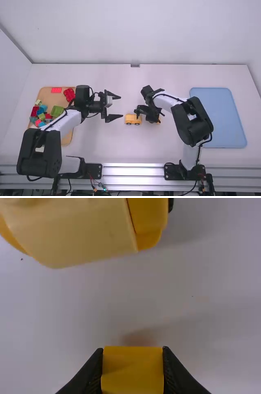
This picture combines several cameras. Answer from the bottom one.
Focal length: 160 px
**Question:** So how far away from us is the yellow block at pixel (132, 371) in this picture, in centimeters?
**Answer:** 8.3 cm

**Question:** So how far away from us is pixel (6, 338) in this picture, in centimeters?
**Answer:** 10.9 cm

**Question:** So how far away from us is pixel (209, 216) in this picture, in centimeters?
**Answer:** 6.8 cm

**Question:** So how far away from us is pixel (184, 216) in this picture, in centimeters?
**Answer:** 6.9 cm

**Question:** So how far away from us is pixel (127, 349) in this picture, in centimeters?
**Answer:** 9.1 cm

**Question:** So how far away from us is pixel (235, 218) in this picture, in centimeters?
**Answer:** 6.8 cm

